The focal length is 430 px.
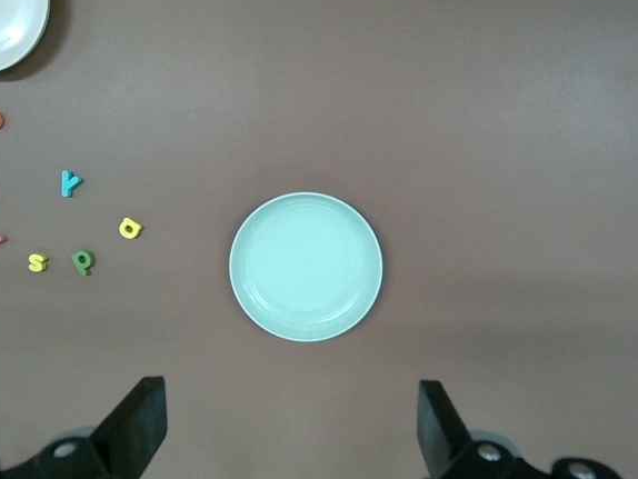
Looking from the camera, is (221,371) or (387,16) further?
(221,371)

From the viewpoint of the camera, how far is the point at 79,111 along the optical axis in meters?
0.559

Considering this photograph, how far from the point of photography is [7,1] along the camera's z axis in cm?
53.1

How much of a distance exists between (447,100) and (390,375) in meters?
0.377

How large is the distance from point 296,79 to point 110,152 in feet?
0.863

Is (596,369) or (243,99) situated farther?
(596,369)

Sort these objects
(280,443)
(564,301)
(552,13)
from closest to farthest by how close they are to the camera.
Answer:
(552,13) < (564,301) < (280,443)

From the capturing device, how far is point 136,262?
591 millimetres

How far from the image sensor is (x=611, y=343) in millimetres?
583

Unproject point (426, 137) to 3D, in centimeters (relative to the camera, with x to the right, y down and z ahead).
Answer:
(13.8, -13.1, 54.7)

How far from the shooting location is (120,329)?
0.609 meters

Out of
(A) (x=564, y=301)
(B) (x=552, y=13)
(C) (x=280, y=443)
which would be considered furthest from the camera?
(C) (x=280, y=443)

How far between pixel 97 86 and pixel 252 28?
21.5cm

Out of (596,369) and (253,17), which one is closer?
(253,17)

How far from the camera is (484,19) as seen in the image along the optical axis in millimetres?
520

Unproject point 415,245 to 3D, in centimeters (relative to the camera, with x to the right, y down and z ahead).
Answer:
(12.8, 0.7, 57.1)

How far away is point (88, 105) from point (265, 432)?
0.512m

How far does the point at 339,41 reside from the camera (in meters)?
0.531

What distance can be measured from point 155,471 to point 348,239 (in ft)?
1.492

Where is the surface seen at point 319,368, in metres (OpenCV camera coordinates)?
(0.001, 0.181, 0.606)

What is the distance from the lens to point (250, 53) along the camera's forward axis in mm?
538

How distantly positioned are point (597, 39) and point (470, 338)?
413 mm

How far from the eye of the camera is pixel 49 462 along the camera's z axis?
4.02 inches
